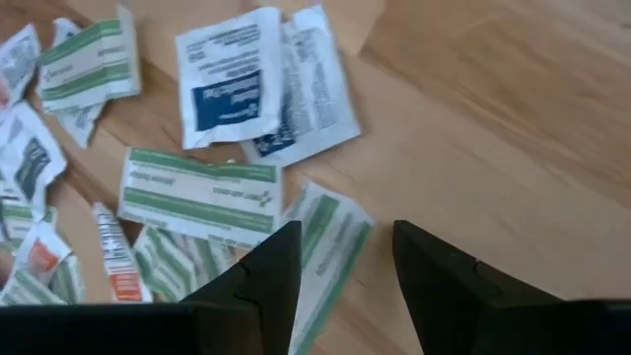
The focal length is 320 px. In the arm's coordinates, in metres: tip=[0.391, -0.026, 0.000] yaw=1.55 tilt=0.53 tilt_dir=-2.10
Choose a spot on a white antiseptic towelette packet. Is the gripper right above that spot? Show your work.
White antiseptic towelette packet: pixel (318, 121)
Going straight down, the gripper lands at: (359, 226)
Error right in the picture ≈ -0.015 m
Error up in the picture ≈ 0.037 m
Picture right, in the arm's axes = (cos(yaw), sin(yaw)) = (cos(1.55), sin(1.55)) = (0.021, 1.000)
Picture up, in the arm's axes = (-sin(yaw), cos(yaw)) = (-1.000, 0.021)
Move = error right · picture right + error up · picture up = -0.015 · (0.021, 1.000) + 0.037 · (-1.000, 0.021) = (-0.037, -0.014) m
Target = tip + move = (0.391, -0.026) + (-0.037, -0.014) = (0.354, -0.040) m
Length of the move = √((-0.037)² + (-0.014)²) = 0.040 m
Lined up (within 0.02 m)? 0.040 ≥ 0.02, so no
